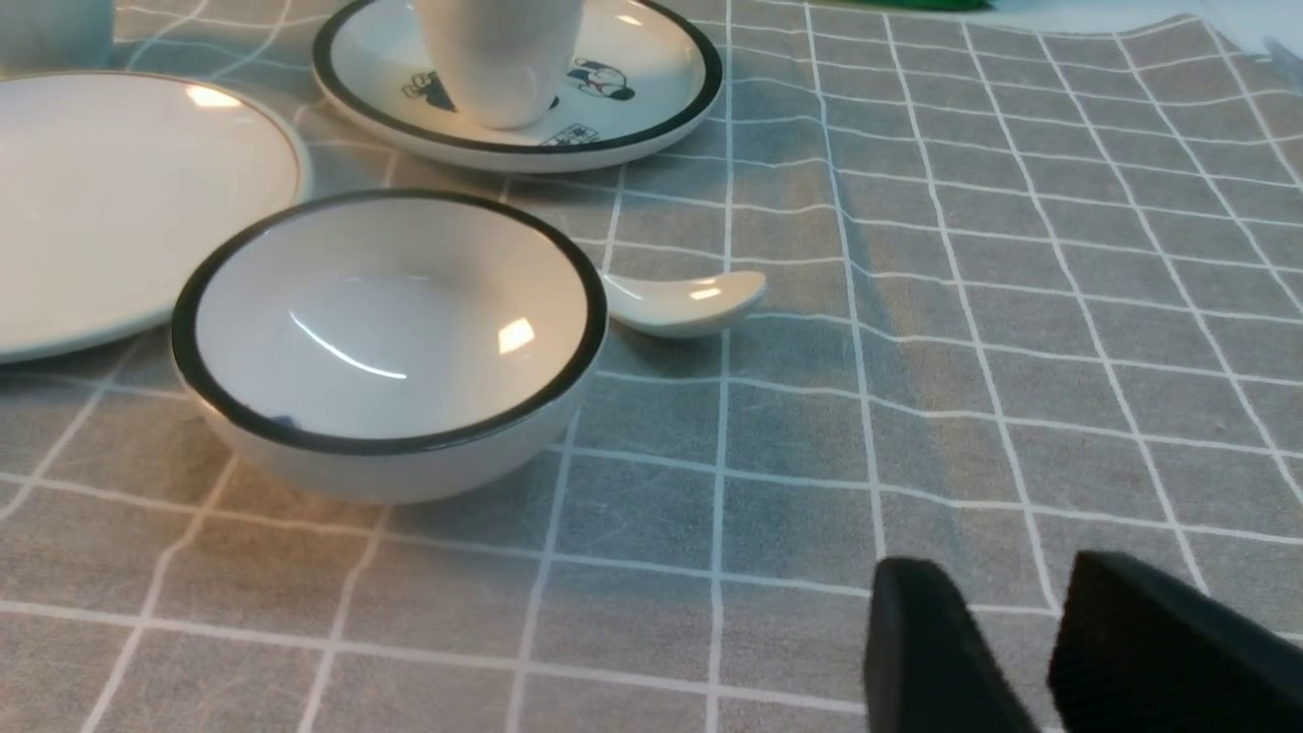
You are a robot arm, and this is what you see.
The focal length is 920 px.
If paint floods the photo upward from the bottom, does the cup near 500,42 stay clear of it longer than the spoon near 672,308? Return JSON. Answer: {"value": "yes"}
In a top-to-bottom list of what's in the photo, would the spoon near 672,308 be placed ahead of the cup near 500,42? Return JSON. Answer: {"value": "no"}
